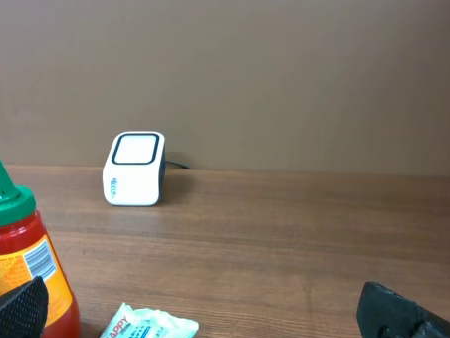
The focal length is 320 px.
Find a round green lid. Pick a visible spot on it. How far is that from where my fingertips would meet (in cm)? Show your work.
Where the fingertips would meet: at (202, 297), depth ≈ 9.5 cm
Round green lid: at (3, 204), depth ≈ 22.0 cm
Ahead = object depth − fingertip depth = 22.0 − 9.5 = 12.5 cm
Right of the fingertips ≈ -13.6 cm
Down from the fingertips ≈ -1.7 cm
Total distance = √(ahead² + right² + down²) = √(12.5² + (-13.6)² + (-1.7)²) = 18.5 cm
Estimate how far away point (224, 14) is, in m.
0.521
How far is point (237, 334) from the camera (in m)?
0.299
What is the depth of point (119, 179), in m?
0.499
